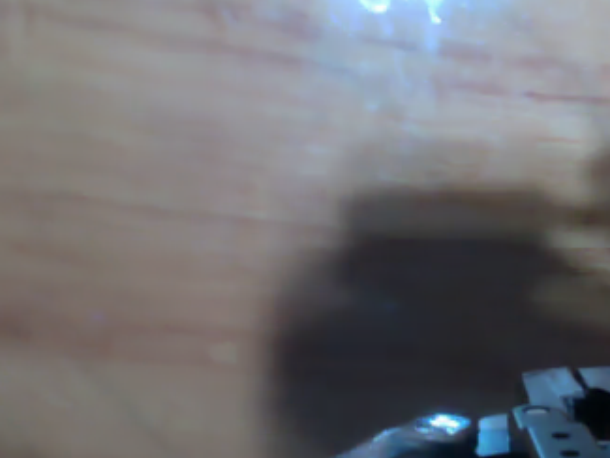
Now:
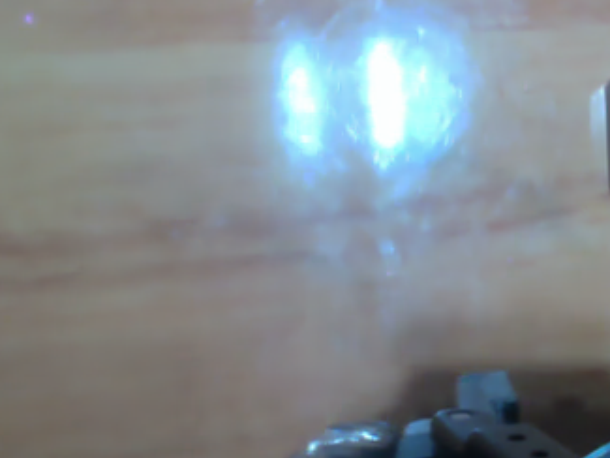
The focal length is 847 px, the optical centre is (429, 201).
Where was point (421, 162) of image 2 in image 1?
[477, 12]
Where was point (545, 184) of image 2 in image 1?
[591, 69]
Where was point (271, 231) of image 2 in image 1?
[317, 38]
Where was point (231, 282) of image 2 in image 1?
[267, 76]
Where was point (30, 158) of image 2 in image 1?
out of view
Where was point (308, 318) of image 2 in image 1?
[331, 131]
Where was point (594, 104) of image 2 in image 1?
out of view
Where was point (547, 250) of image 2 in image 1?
[572, 132]
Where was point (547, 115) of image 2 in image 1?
out of view
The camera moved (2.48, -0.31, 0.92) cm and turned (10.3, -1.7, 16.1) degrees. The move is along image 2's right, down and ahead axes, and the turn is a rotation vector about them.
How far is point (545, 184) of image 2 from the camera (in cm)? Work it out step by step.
Same point in image 1: (591, 69)
Lens distortion: small
Without the rotation = (591, 69) rotated by (-10.3, 1.7, -16.1) degrees = (593, 177)
Disparity in x = 593 - 545 = 48 px
Pixels from centre = 593 - 429 = 164 px
Depth = (focal length * move right - pixels from centre * move ahead) / disparity = (847 * 2.48 - 164 * 0.92) / 48 = (2100.56 - 150.88) / 48 = 1949.68 / 48 = 40.6 cm
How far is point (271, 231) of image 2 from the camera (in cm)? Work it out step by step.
Same point in image 1: (317, 38)
Lens distortion: small
Without the rotation = (317, 38) rotated by (-10.3, 1.7, -16.1) degrees = (325, 224)
Disparity in x = 325 - 271 = 54 px
Pixels from centre = 325 - 429 = -104 px
Depth = (focal length * move right - pixels from centre * move ahead) / disparity = (847 * 2.48 - (-104) * 0.92) / 54 = (2100.56 - (-95.68)) / 54 = 2196.24 / 54 = 40.7 cm
